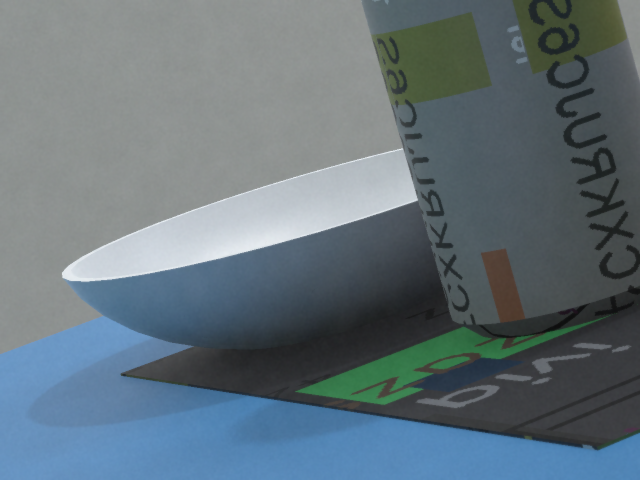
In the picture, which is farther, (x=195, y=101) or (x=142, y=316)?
(x=195, y=101)

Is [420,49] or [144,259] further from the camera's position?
[144,259]

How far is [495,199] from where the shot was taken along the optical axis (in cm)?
61.2

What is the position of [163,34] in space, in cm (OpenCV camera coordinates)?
(-23.6, -31.0, 351.7)

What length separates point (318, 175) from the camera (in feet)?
2.685

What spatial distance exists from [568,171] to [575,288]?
0.031 m

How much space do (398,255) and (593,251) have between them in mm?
79

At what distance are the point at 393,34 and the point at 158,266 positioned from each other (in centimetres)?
19.7

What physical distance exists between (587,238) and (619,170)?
0.020 metres

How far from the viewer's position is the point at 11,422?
2.383ft

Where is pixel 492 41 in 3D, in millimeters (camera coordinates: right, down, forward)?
(45, -51, 604)

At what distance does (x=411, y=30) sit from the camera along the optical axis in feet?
2.009

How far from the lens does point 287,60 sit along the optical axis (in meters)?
3.523

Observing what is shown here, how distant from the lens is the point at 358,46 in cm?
352.0

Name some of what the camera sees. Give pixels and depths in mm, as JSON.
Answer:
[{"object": "bowl", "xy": [277, 275], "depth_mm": 668}]

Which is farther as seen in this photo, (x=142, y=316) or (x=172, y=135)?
(x=172, y=135)

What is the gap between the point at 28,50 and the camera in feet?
11.545

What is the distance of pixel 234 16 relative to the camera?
3.513 metres
